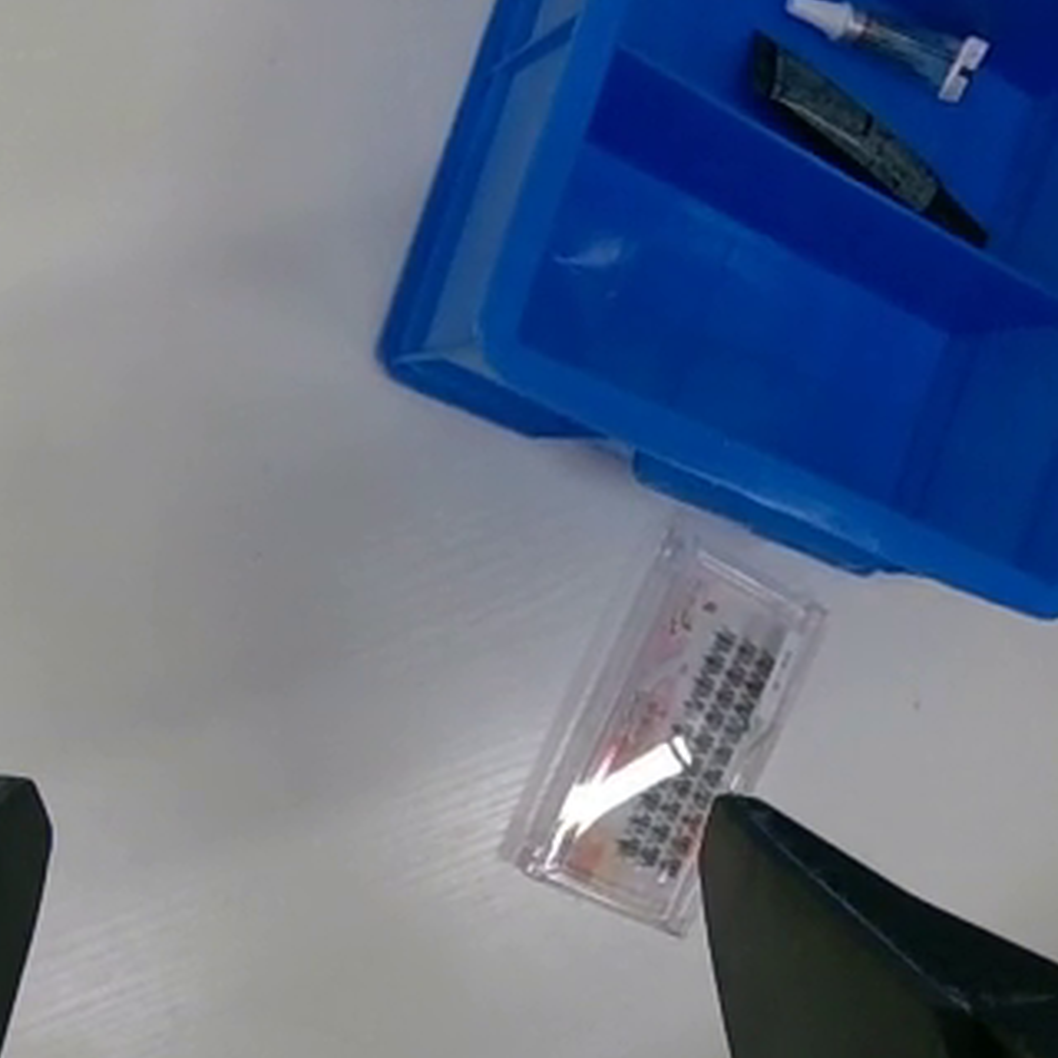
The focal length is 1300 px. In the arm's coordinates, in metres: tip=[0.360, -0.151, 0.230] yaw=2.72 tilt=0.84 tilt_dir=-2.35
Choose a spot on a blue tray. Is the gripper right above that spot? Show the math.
Blue tray: pixel (656, 279)
Going straight down, the gripper lands at: (102, 644)
Error right in the picture ≈ 0.162 m
Error up in the picture ≈ 0.106 m
Picture right, in the arm's axes = (cos(yaw), sin(yaw)) = (cos(2.72), sin(2.72)) = (-0.912, 0.409)
Picture up, in the arm's axes = (-sin(yaw), cos(yaw)) = (-0.409, -0.912)
Move = error right × picture right + error up × picture up = 0.162 × (-0.912, 0.409) + 0.106 × (-0.409, -0.912) = (-0.191, -0.030) m
Goal = tip + move = (0.360, -0.151) + (-0.191, -0.030) = (0.169, -0.181) m
Distance to move = √((-0.191)² + (-0.030)²) = 0.193 m
Lined up (within 0.02 m)? 0.193 ≥ 0.02, so no
